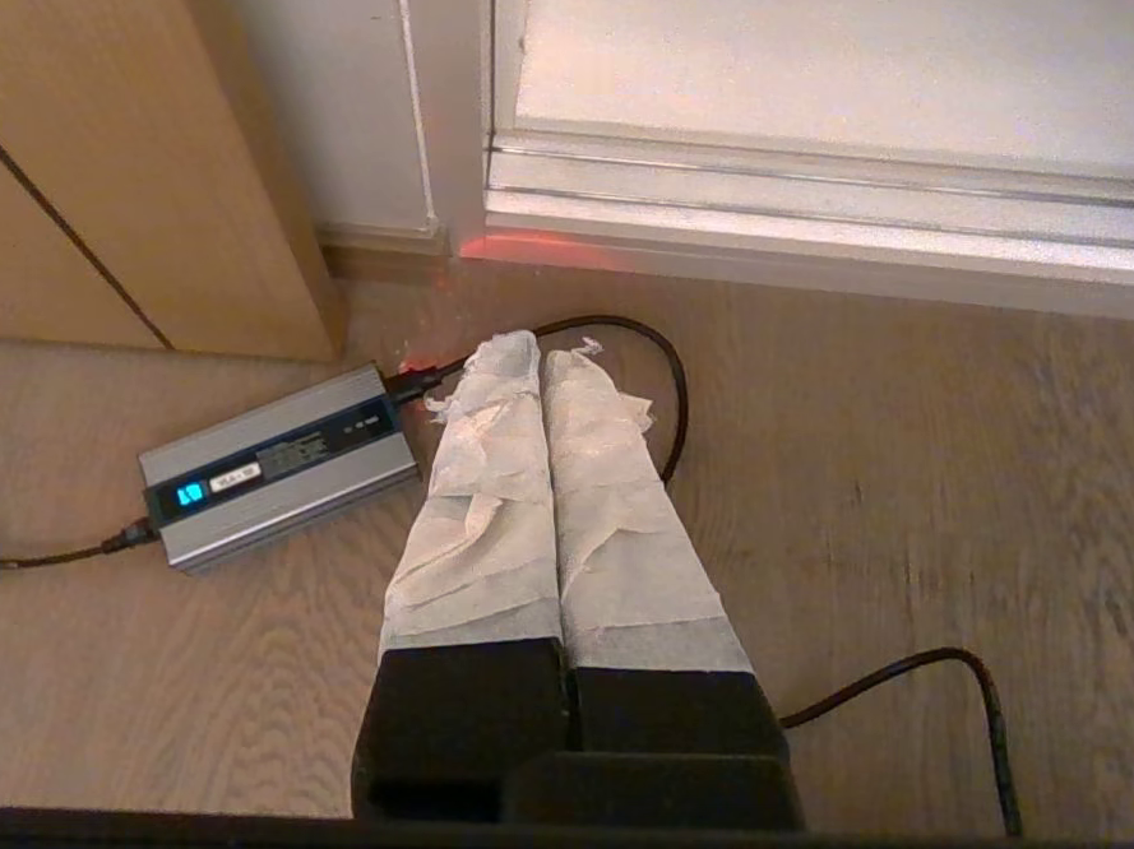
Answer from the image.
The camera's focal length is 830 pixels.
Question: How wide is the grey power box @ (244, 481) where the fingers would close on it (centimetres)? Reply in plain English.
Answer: The breadth of the grey power box @ (244, 481) is about 11.0 cm.

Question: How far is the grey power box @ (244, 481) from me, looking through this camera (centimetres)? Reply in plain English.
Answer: Measured from the camera, the grey power box @ (244, 481) is 70.2 cm away.

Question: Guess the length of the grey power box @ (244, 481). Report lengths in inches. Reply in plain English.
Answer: The length of the grey power box @ (244, 481) is about 8.7 in.

